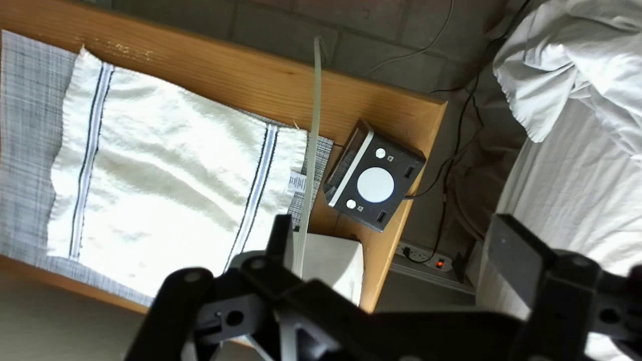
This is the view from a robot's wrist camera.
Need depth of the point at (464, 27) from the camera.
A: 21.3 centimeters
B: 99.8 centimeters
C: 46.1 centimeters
B: 99.8 centimeters
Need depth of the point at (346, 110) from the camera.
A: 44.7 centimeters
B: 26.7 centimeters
A: 44.7 centimeters
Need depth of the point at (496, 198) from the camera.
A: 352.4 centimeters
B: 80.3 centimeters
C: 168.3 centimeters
B: 80.3 centimeters
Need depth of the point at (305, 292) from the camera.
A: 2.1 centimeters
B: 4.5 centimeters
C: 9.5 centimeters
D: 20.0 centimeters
C: 9.5 centimeters
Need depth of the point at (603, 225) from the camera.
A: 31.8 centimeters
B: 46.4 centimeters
B: 46.4 centimeters
